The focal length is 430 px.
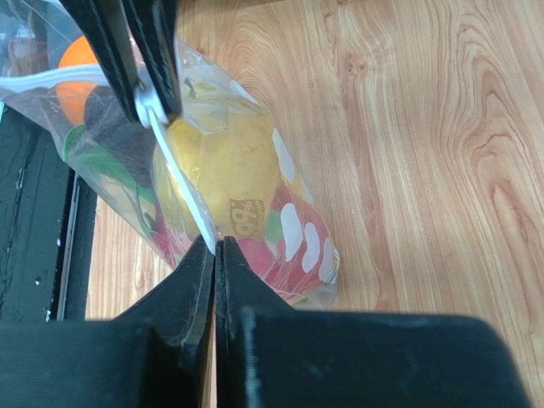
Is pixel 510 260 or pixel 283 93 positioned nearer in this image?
pixel 510 260

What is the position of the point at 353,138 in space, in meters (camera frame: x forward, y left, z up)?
(0.390, -0.070, 0.058)

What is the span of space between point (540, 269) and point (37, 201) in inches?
18.17

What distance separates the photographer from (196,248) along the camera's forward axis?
13.2cm

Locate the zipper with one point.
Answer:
[177,173]

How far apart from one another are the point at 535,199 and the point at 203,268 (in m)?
0.310

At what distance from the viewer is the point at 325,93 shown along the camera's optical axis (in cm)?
41.4

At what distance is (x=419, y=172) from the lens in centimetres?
36.6

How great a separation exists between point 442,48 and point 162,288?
0.390 metres

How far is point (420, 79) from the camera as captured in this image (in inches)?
15.67

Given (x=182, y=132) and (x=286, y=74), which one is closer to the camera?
(x=182, y=132)

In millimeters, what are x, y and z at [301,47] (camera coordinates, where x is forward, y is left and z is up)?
(442, -29, 161)

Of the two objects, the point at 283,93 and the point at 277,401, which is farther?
the point at 283,93

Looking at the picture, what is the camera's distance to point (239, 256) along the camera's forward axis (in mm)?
124

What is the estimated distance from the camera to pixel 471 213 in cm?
34.5

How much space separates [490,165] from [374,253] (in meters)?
0.113

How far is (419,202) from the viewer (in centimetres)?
35.6

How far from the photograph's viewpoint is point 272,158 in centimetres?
20.3
